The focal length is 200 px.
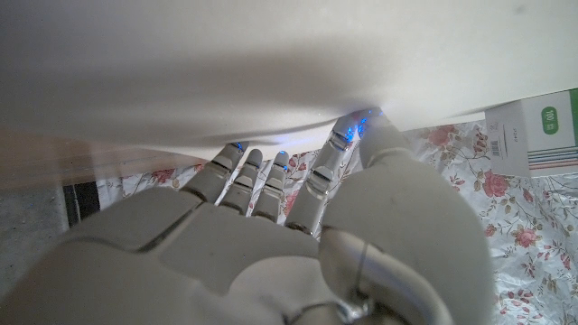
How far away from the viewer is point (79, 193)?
0.493m

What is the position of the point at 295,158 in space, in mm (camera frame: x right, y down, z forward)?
(10, -29, 564)

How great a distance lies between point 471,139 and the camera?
61.0 centimetres

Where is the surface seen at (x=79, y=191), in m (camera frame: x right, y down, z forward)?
(-0.519, 0.050, 0.492)

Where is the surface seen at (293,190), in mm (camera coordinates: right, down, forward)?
(2, 52, 563)

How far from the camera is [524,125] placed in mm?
203

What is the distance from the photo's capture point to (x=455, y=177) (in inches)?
22.97

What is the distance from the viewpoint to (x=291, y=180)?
563 mm

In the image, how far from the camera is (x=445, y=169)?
1.921 ft

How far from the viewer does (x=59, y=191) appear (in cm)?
49.1

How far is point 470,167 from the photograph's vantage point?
1.940 ft

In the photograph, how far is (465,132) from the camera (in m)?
0.614

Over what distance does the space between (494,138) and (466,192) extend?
43.9 cm
